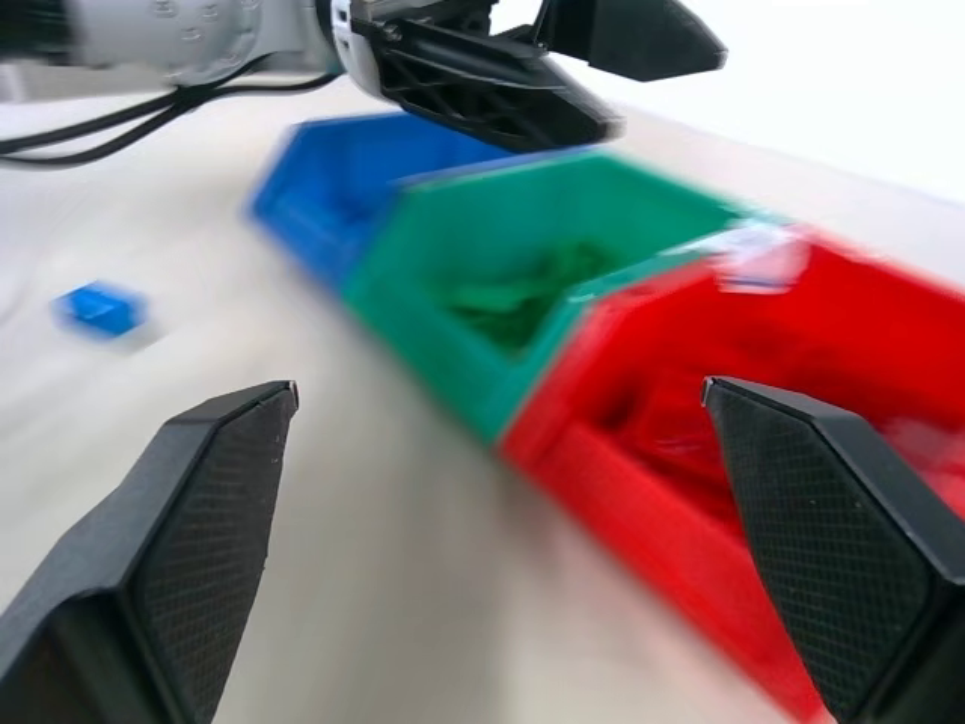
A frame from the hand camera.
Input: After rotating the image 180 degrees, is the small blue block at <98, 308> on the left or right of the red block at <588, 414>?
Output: Right
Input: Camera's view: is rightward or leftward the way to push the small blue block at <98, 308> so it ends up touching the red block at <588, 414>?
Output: Rightward
